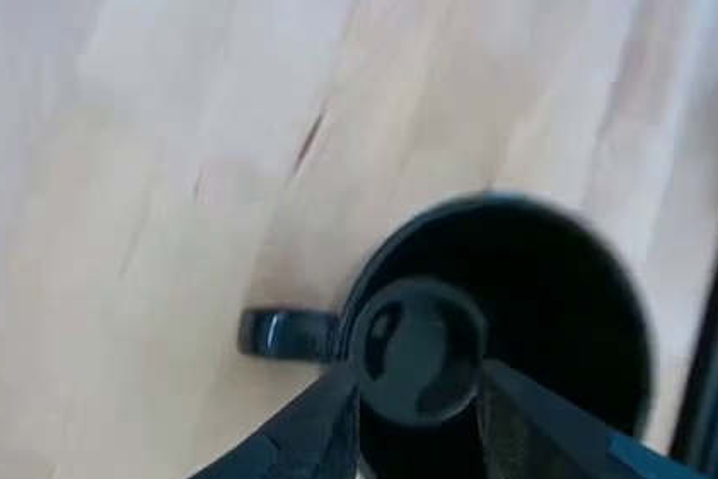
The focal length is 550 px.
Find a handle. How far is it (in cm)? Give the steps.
Location: (282, 333)
Opposite edges: (286, 358), (289, 308)
Apparent size = √((289 − 286)² + (358 − 308)²) = 50 px
Actual size ≈ 1.7 cm
Distance from the camera = focal length × actual size / apparent size = 550 × 1.7 / 50 = 18.7 cm
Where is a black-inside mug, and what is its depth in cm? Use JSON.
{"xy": [490, 244], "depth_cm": 21.7}
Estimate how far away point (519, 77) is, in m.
0.275
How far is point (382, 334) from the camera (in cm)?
24.0
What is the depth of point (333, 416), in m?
0.079
